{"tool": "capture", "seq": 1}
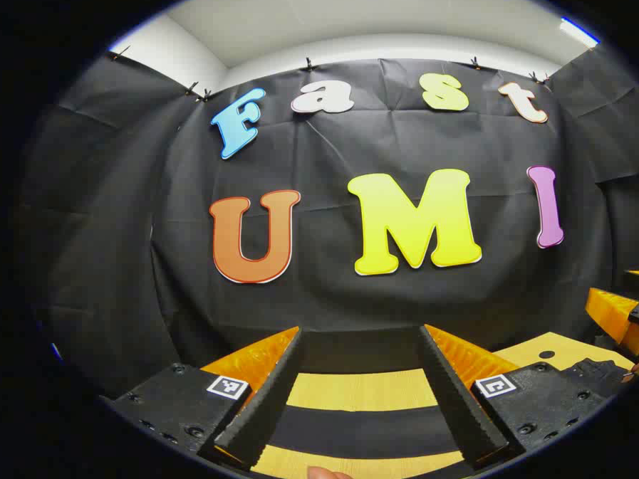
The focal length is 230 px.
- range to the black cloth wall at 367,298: 54 cm
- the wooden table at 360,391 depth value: 45 cm
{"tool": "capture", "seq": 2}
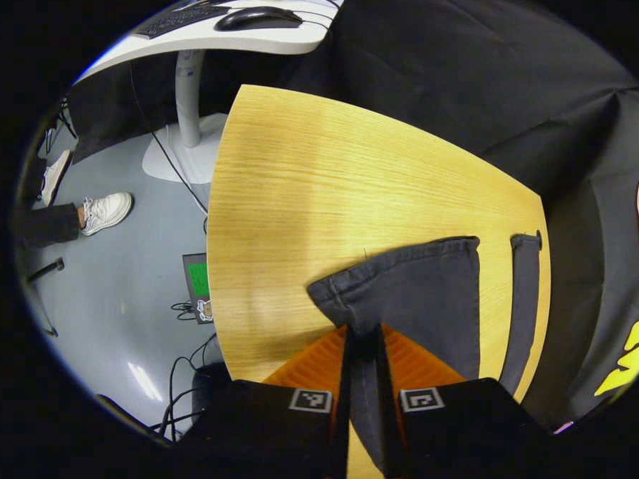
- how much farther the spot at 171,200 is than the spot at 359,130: 56 cm
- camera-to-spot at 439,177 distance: 20 cm
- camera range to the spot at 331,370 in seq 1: 57 cm
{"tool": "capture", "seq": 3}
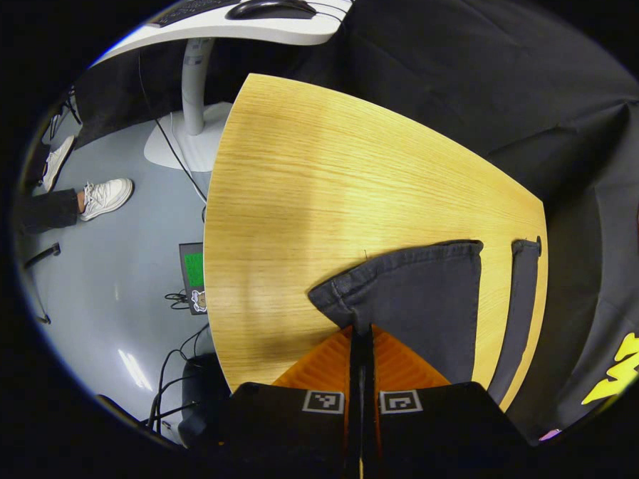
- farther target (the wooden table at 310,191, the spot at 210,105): the spot at 210,105
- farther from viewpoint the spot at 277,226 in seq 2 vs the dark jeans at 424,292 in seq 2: the dark jeans at 424,292 in seq 2
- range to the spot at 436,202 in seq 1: 54 cm
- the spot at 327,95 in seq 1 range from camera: 70 cm
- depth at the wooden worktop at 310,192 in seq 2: 14 cm
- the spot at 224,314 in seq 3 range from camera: 11 cm
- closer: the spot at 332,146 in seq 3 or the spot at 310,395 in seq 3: the spot at 310,395 in seq 3
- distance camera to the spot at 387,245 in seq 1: 55 cm
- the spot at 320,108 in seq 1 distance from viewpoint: 69 cm
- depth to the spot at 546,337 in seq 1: 34 cm
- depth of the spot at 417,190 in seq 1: 57 cm
